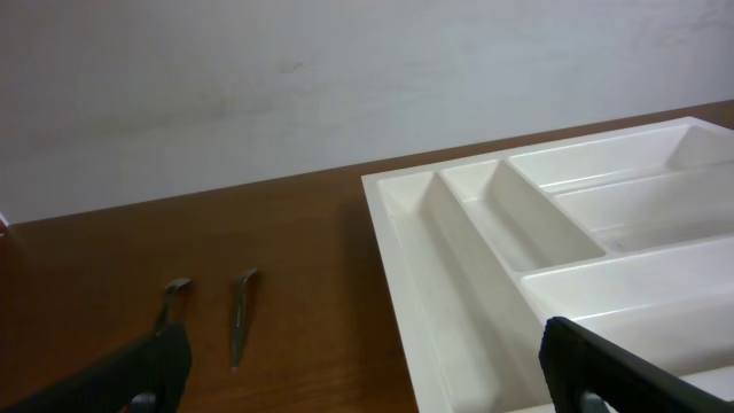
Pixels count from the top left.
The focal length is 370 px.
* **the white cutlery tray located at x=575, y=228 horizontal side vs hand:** right
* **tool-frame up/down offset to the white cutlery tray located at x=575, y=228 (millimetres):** down by 84
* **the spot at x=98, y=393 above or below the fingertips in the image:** below
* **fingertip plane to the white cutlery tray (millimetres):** 207
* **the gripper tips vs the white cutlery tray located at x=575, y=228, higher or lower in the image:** lower
